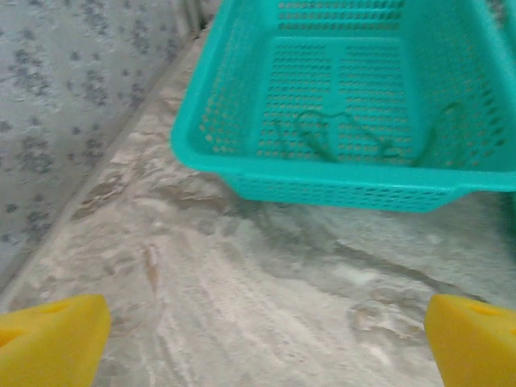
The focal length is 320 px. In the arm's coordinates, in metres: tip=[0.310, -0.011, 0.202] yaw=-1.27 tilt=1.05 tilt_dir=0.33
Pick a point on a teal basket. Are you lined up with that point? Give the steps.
Teal basket: at (368, 104)
Spot straight below the gripper: (278, 374)
Offset right in the image: about 0.116 m
Offset up in the image: about 0.284 m
Image right, in the arm's axes = (cos(yaw), sin(yaw)) = (cos(-1.27), sin(-1.27)) = (0.296, -0.955)
Image up, in the arm's axes = (-sin(yaw), cos(yaw)) = (0.955, 0.296)
Move = offset right * image right + offset up * image up = 0.116 * (0.296, -0.955) + 0.284 * (0.955, 0.296) = (0.306, -0.027) m
New position = tip + move = (0.310, -0.011) + (0.306, -0.027) = (0.616, -0.038) m
Length of the move = sqrt(0.306^2 + (-0.027)^2) = 0.307 m
Lined up (within 0.02 m)? 0.307 >= 0.02, so no
